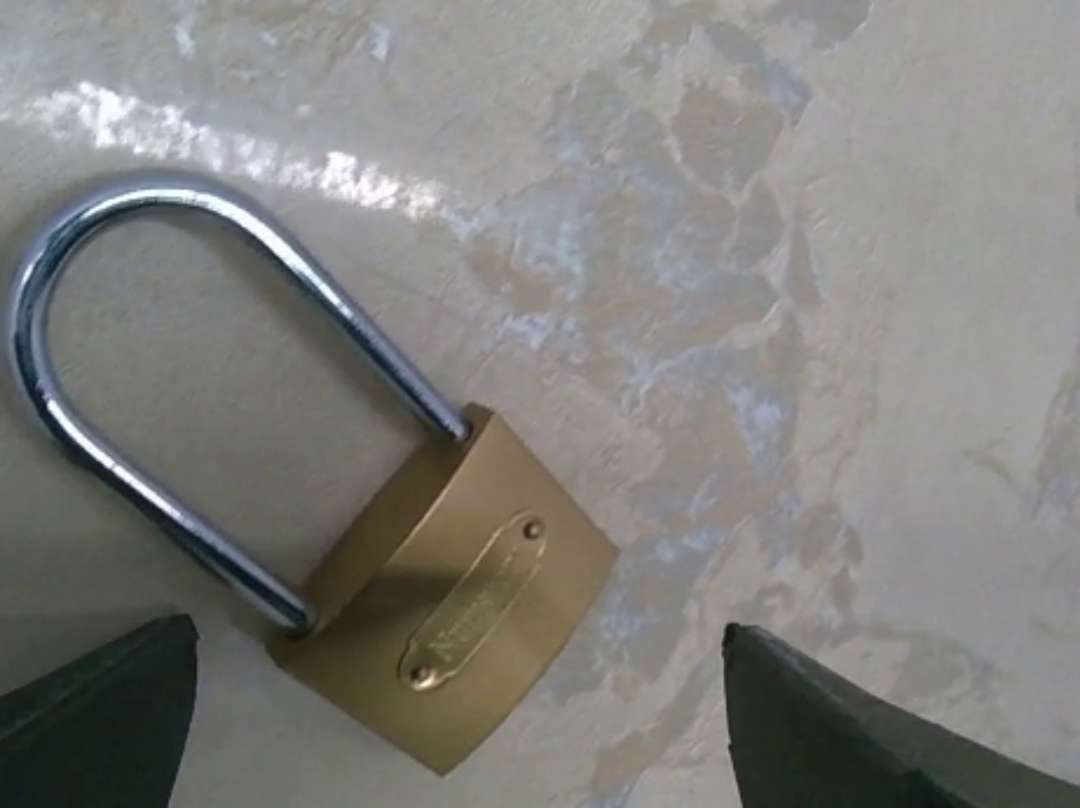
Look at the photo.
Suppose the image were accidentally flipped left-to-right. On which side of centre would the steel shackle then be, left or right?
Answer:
right
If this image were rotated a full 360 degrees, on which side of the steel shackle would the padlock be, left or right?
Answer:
right
